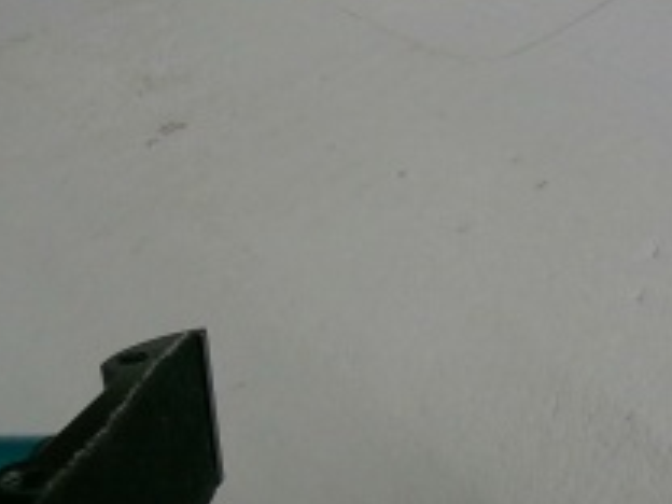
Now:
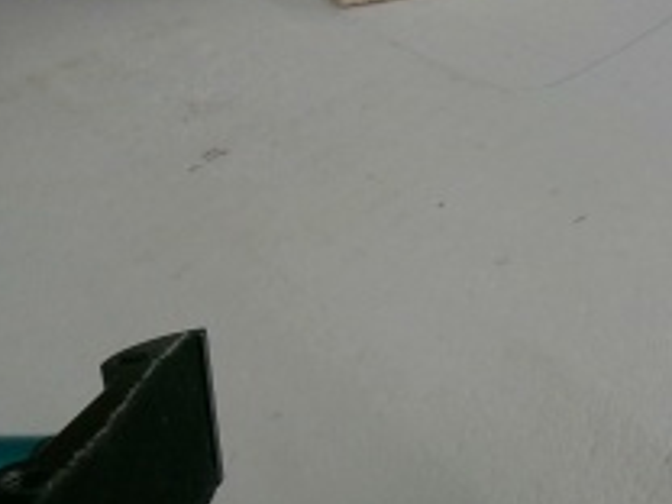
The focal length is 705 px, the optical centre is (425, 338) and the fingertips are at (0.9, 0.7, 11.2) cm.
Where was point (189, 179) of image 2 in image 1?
[147, 153]
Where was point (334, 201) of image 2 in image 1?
[294, 173]
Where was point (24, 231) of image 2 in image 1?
out of view
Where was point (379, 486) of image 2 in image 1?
[345, 451]
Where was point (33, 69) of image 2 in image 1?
out of view
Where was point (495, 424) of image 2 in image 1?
[459, 388]
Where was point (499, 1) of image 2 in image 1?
out of view
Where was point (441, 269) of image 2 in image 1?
[402, 238]
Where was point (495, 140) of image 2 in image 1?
[456, 109]
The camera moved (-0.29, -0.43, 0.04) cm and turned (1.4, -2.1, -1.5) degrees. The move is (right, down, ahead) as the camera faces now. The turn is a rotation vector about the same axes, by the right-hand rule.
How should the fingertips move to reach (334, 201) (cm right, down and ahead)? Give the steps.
In image 1: (294, 173)
Lens distortion: small, but the point shifts too little to triangulate reliably
Depth ~ 22.5 cm
Right of the camera = (x - centre x) * depth / focal length = (334 - 425) * 22.5 / 705 = -2.9 cm
Down from the camera = (y - centre y) * depth / focal length = (201 - 338) * 22.5 / 705 = -4.4 cm
From the fingertips = (right, down, depth) - fingertips = (-2.9, -4.4, 22.5) - (0.9, 0.7, 11.2) = (-3.8, -5.1, 11.3) cm
Between the fingers? no
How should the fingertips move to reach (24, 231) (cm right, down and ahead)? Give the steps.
In image 1: out of view, so can't triangulate
Depth ~ 21.5 cm
Right of the camera = (x - centre x) * depth / focal length = (24 - 425) * 21.5 / 705 = -12.2 cm
Down from the camera = (y - centre y) * depth / focal length = (231 - 338) * 21.5 / 705 = -3.3 cm
From the fingertips = (right, down, depth) - fingertips = (-12.2, -3.3, 21.5) - (0.9, 0.7, 11.2) = (-13.1, -4.0, 10.3) cm
Between the fingers? no
